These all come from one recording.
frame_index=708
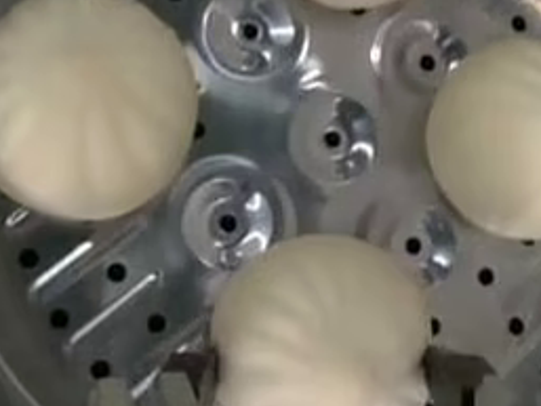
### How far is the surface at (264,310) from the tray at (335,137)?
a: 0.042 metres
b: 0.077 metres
b: 0.077 metres

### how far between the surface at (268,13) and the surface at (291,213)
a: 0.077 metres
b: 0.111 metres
a: 0.077 metres

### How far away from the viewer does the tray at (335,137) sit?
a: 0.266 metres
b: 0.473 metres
a: 0.266 metres

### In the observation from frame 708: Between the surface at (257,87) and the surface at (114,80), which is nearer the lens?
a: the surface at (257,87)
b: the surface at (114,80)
b: the surface at (114,80)

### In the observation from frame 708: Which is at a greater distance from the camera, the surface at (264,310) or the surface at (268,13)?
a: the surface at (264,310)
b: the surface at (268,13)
b: the surface at (268,13)

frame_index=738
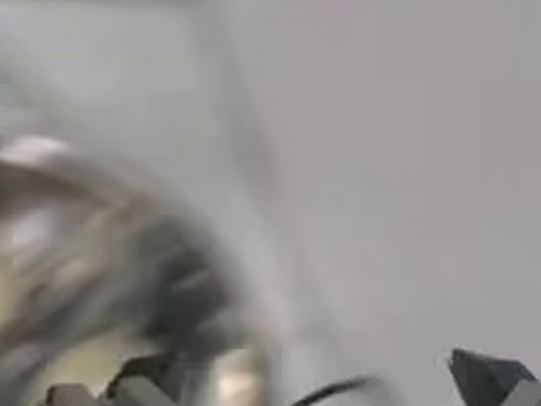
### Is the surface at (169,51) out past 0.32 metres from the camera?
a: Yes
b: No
a: Yes

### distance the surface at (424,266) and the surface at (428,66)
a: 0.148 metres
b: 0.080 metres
a: 0.148 metres

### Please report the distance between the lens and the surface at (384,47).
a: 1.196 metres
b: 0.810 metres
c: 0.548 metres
c: 0.548 metres

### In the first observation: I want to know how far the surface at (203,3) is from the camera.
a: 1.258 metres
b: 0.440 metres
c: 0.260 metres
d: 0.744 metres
c: 0.260 metres

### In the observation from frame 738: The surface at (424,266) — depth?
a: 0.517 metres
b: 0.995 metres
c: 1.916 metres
a: 0.517 metres

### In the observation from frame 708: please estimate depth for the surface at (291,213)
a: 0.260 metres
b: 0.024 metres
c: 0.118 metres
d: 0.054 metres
a: 0.260 metres

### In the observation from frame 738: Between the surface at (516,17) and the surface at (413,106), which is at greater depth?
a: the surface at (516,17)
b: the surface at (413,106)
b: the surface at (413,106)

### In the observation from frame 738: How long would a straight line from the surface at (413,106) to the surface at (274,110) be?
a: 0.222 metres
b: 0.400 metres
a: 0.222 metres

